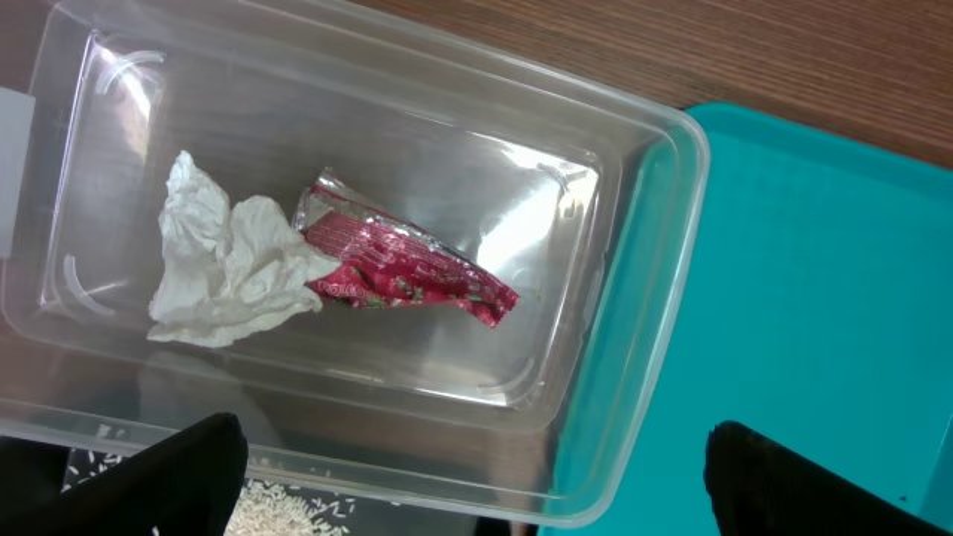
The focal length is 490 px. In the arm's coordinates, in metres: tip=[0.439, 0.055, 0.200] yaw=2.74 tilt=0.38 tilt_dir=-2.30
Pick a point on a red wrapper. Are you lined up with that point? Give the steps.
Red wrapper: pixel (402, 270)
Going straight down, the gripper lands at: (436, 302)
Offset right in the image ~ -0.018 m
Offset up in the image ~ 0.017 m
Image right, in the arm's axes = (cos(yaw), sin(yaw)) = (cos(2.74), sin(2.74)) = (-0.920, 0.391)
Image up, in the arm's axes = (-sin(yaw), cos(yaw)) = (-0.391, -0.920)
Move = offset right * image right + offset up * image up = -0.018 * (-0.920, 0.391) + 0.017 * (-0.391, -0.920) = (0.010, -0.023) m
Target = tip + move = (0.439, 0.055) + (0.010, -0.023) = (0.449, 0.032) m
Length of the move = sqrt(0.010**2 + (-0.023)**2) = 0.025 m
Lined up (within 0.02 m)? 0.025 >= 0.02, so no
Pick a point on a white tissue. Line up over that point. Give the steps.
White tissue: pixel (243, 262)
Going straight down, the gripper lands at: (436, 302)
Offset right in the image ~ -0.095 m
Offset up in the image ~ 0.023 m
Image right, in the arm's axes = (cos(yaw), sin(yaw)) = (cos(2.74), sin(2.74)) = (-0.920, 0.391)
Image up, in the arm's axes = (-sin(yaw), cos(yaw)) = (-0.391, -0.920)
Move = offset right * image right + offset up * image up = -0.095 * (-0.920, 0.391) + 0.023 * (-0.391, -0.920) = (0.078, -0.058) m
Target = tip + move = (0.439, 0.055) + (0.078, -0.058) = (0.517, -0.003) m
Length of the move = sqrt(0.078**2 + (-0.058)**2) = 0.097 m
Lined up before the move (within 0.02 m)? 0.097 >= 0.02, so no
